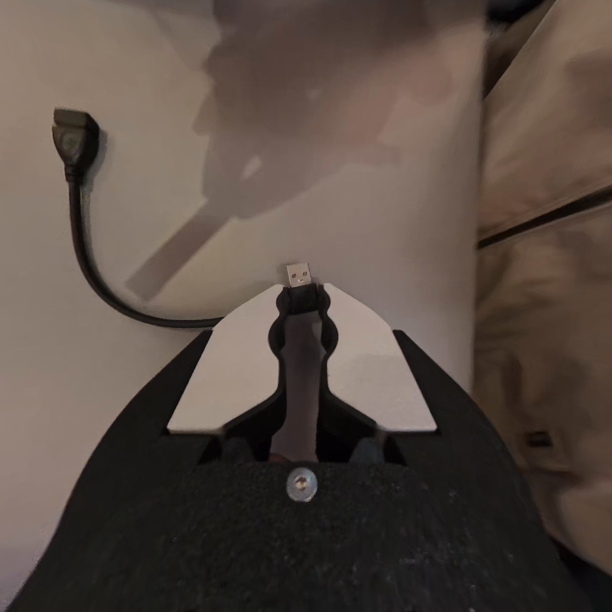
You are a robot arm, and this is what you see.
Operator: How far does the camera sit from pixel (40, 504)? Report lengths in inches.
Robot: 5.7 inches.
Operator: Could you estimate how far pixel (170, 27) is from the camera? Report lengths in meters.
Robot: 0.165 meters.
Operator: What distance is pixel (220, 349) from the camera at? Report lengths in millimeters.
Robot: 86 millimeters.
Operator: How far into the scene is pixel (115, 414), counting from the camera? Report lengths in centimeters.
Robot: 15.0 centimeters.
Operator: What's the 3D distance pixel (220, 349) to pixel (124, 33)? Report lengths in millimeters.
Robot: 221 millimeters.
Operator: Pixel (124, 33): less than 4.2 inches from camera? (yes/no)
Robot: No.
